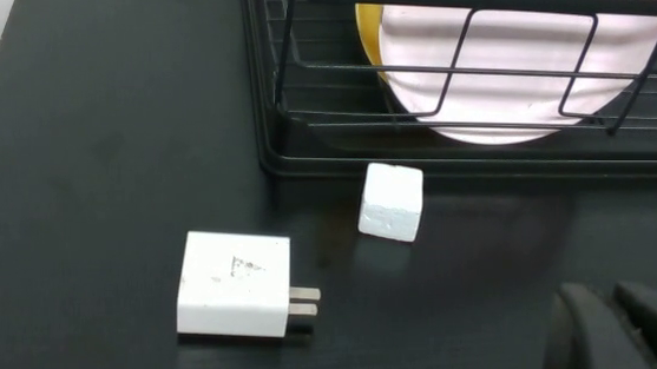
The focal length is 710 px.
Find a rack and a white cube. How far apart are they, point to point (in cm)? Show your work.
Rack: at (308, 118), depth ≈ 48.6 cm
White cube: at (392, 201), depth ≈ 41.4 cm
Offset across the image ≈ 7.3 cm
Depth offset = 48.6 − 41.4 = 7.2 cm
Straight-line distance = √(offset across the image² + depth offset²) = √(7.3² + 7.2²) = 10.3 cm
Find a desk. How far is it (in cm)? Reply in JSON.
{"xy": [110, 158], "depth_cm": 44.8}
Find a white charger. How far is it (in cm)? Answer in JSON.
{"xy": [235, 284], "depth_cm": 34.4}
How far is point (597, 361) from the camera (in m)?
0.086
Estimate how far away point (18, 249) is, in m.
0.381
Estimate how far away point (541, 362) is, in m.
0.370
